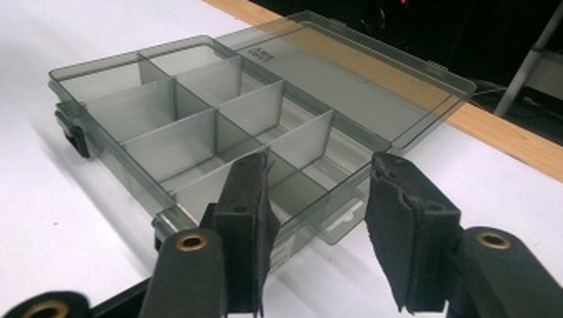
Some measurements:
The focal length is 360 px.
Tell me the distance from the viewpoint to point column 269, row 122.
~0.285 m
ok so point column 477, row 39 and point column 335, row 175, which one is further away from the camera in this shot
Point column 477, row 39
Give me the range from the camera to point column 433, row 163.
~0.283 m
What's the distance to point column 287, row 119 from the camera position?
~0.288 m
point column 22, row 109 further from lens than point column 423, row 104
No
